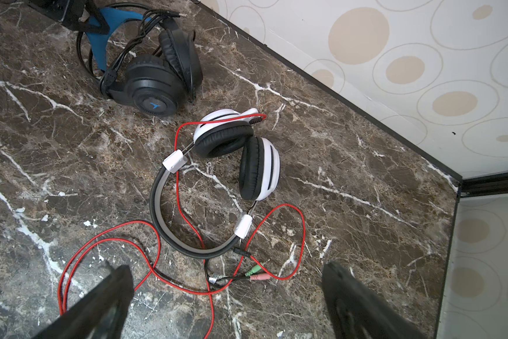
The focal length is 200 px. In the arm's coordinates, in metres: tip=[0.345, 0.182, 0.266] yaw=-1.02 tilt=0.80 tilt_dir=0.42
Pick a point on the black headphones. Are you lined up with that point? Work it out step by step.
Black headphones: pixel (159, 80)
Spot straight below the gripper: (205, 243)
Offset right in the image ≈ -0.081 m
Offset up in the image ≈ 0.225 m
Image right, in the arm's axes = (cos(yaw), sin(yaw)) = (cos(-1.02), sin(-1.02)) = (0.523, -0.852)
Image up, in the arm's axes = (-sin(yaw), cos(yaw)) = (0.852, 0.523)
Move = offset right × image right + offset up × image up = -0.081 × (0.523, -0.852) + 0.225 × (0.852, 0.523) = (0.149, 0.187) m
Goal = tip + move = (0.345, 0.182) + (0.149, 0.187) = (0.494, 0.369) m
Distance to move = √(0.149² + 0.187²) = 0.239 m
Lined up (within 0.02 m)? 0.239 ≥ 0.02, so no
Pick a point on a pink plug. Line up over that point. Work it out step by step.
Pink plug: pixel (257, 277)
Spot straight below the gripper: (205, 243)
Offset right in the image ≈ 0.086 m
Offset up in the image ≈ -0.048 m
Image right, in the arm's axes = (cos(yaw), sin(yaw)) = (cos(-1.02), sin(-1.02)) = (0.523, -0.852)
Image up, in the arm's axes = (-sin(yaw), cos(yaw)) = (0.852, 0.523)
Move = offset right × image right + offset up × image up = 0.086 × (0.523, -0.852) + (-0.048) × (0.852, 0.523) = (0.004, -0.098) m
Goal = tip + move = (0.345, 0.182) + (0.004, -0.098) = (0.349, 0.084) m
Distance to move = √(0.004² + (-0.098)²) = 0.098 m
Lined up already (within 0.02 m)? 0.098 ≥ 0.02, so no
